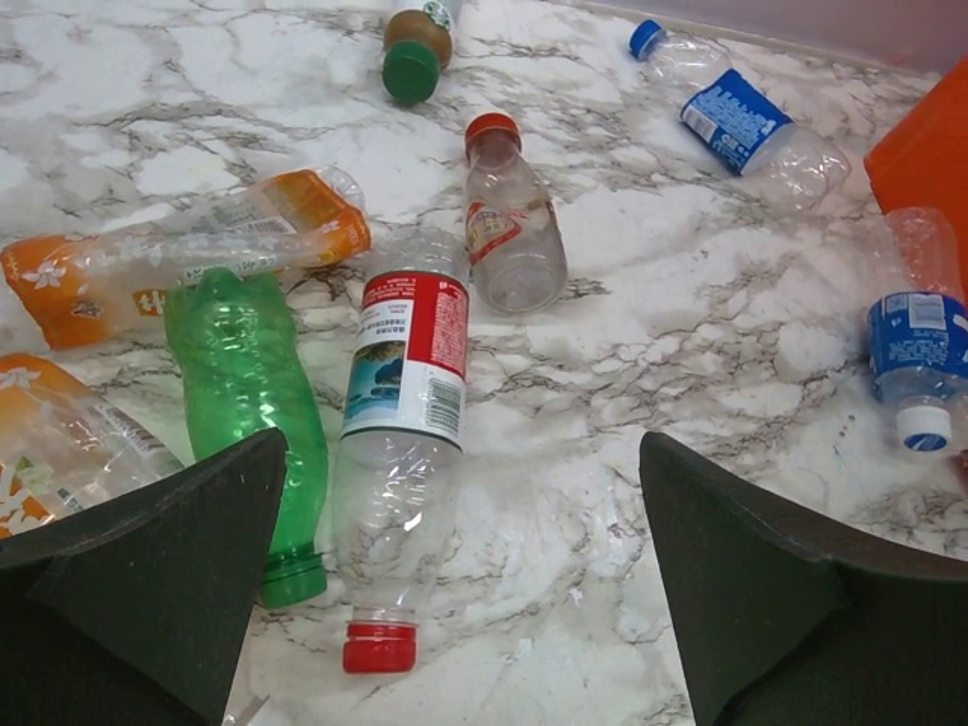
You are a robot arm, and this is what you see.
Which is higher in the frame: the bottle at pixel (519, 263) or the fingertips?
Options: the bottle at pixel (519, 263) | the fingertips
the bottle at pixel (519, 263)
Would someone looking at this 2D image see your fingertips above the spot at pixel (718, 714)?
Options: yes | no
yes
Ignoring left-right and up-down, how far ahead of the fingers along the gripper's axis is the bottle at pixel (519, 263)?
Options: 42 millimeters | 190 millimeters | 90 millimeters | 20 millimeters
190 millimeters
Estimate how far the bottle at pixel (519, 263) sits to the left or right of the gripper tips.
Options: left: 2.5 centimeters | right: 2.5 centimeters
right: 2.5 centimeters
